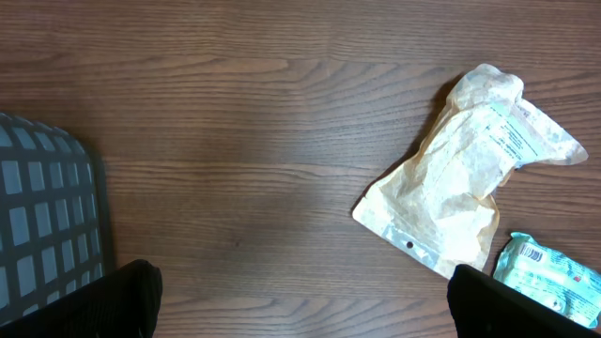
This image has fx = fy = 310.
> What are the components, in millimeters, of the vector that starts at the fingertips and ends at the beige pouch? Use camera axes x right, y down, z forward.
137, 8, 235
> From the gripper camera's point of view, where exactly is the teal packet? Please answer with x, y, z in millimeters using the axes x right, y down, z forward.
269, 116, 347
